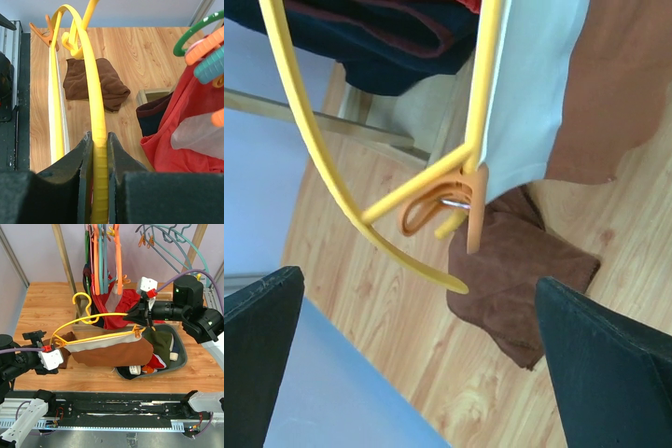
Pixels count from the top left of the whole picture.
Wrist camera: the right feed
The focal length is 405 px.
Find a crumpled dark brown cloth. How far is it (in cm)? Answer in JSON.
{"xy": [510, 271], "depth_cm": 44.1}
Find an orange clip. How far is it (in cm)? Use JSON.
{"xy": [473, 200], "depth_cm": 17.5}
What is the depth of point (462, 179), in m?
0.173
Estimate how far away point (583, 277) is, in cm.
41.6
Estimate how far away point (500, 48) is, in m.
0.155
